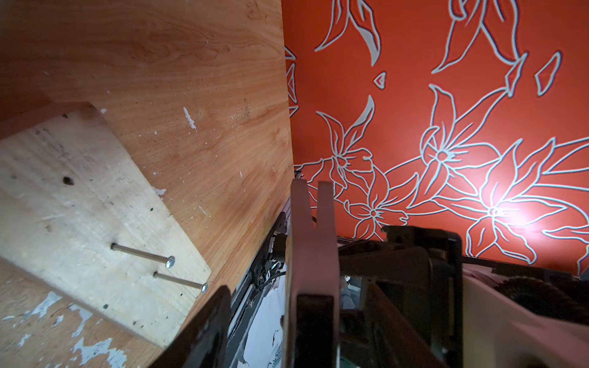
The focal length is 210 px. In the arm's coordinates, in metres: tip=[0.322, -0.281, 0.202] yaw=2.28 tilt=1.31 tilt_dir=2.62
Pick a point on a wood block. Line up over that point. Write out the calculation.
Wood block: at (62, 221)
Spot straight below the gripper: (86, 253)
Offset right in the picture: about -0.009 m
Offset up in the picture: about 0.023 m
Picture right, in the arm's axes = (cos(yaw), sin(yaw)) = (cos(2.28), sin(2.28)) = (-0.651, 0.759)
Picture up, in the arm's axes = (-sin(yaw), cos(yaw)) = (-0.759, -0.651)
Move = offset right * picture right + offset up * picture up = -0.009 * (-0.651, 0.759) + 0.023 * (-0.759, -0.651) = (-0.012, -0.022) m
New position = tip + move = (0.322, -0.281) + (-0.012, -0.022) = (0.310, -0.303) m
Distance to move = sqrt((-0.012)^2 + (-0.022)^2) = 0.025 m
Lined up before moving (within 0.02 m)? 0.025 >= 0.02, so no
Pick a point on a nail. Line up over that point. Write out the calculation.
Nail: at (168, 261)
Spot straight below the gripper: (86, 253)
Offset right in the picture: about 0.015 m
Offset up in the picture: about -0.006 m
Picture right, in the arm's axes = (cos(yaw), sin(yaw)) = (cos(2.28), sin(2.28)) = (-0.651, 0.759)
Picture up, in the arm's axes = (-sin(yaw), cos(yaw)) = (-0.759, -0.651)
Move = offset right * picture right + offset up * picture up = 0.015 * (-0.651, 0.759) + (-0.006) * (-0.759, -0.651) = (-0.005, 0.015) m
New position = tip + move = (0.322, -0.281) + (-0.005, 0.015) = (0.317, -0.266) m
Distance to move = sqrt((-0.005)^2 + 0.015^2) = 0.016 m
Lined up before moving (within 0.02 m)? 0.016 < 0.02, so yes
